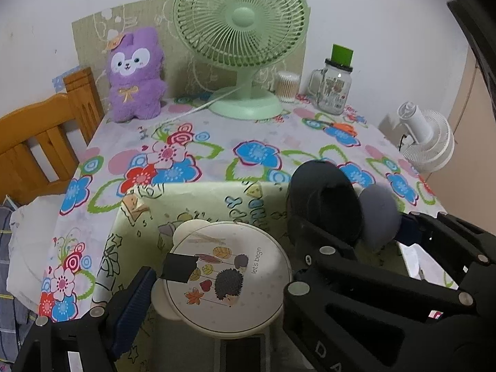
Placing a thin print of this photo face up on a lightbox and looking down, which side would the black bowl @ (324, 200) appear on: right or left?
right
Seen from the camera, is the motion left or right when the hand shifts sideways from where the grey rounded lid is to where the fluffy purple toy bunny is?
left
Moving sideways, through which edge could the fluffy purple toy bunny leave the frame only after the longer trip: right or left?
right
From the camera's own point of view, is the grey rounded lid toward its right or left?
right
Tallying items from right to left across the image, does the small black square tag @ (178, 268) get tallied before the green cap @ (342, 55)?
no
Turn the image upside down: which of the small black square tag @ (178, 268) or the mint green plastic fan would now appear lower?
the mint green plastic fan
